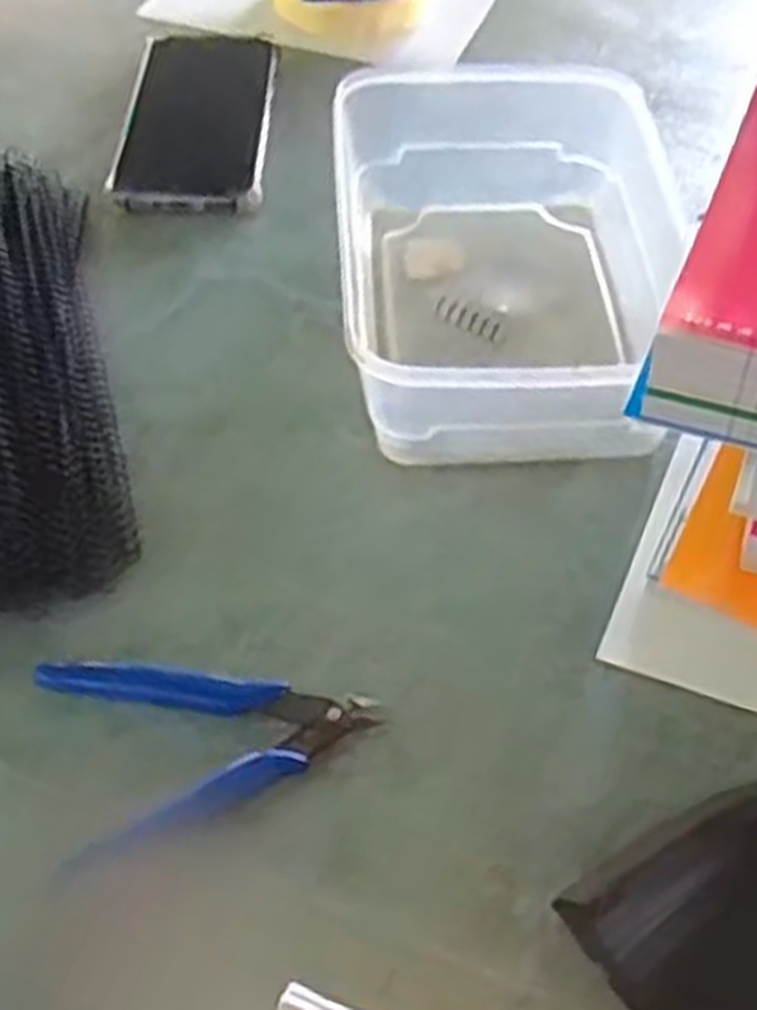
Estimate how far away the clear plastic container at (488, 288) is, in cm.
55.3
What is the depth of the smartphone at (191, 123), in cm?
66.8
